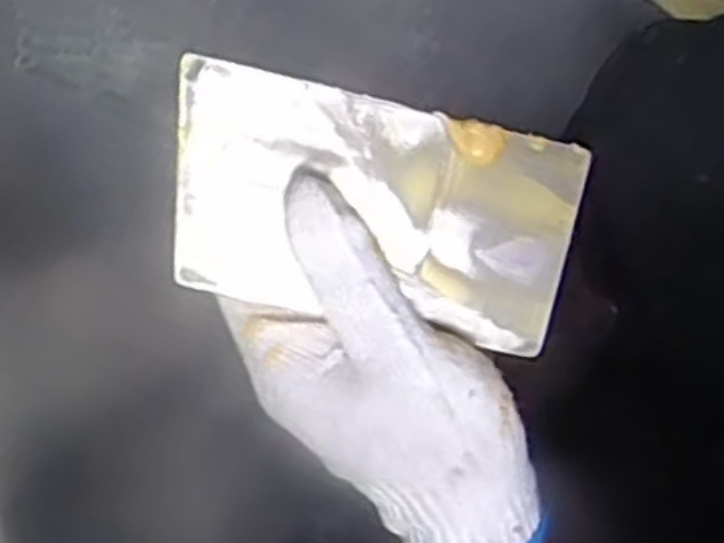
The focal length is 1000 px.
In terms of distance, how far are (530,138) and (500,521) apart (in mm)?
130

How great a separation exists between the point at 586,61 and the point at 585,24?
0.157 ft

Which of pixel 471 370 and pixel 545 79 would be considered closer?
pixel 471 370

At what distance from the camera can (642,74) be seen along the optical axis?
521mm

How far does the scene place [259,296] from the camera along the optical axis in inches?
13.26

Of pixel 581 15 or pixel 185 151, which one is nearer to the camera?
pixel 185 151

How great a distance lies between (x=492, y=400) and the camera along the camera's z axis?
0.33 m

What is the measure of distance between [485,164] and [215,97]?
0.09m

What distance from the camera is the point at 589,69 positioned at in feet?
3.55

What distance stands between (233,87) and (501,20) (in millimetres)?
764

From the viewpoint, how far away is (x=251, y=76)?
323 millimetres

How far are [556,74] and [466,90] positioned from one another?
0.10m

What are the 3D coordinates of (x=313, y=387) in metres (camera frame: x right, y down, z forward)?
(-0.016, 0.039, 0.333)

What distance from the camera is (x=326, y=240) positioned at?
0.32m

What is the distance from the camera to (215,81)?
322 mm

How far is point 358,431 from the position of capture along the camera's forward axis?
32.3 cm

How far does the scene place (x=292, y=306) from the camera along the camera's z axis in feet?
1.11

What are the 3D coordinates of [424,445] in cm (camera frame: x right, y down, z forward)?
(2.0, 5.6, 32.3)

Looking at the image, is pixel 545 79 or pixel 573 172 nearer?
pixel 573 172

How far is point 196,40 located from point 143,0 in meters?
0.07

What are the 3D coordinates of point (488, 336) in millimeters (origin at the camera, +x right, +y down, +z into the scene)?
(44, 23, 351)
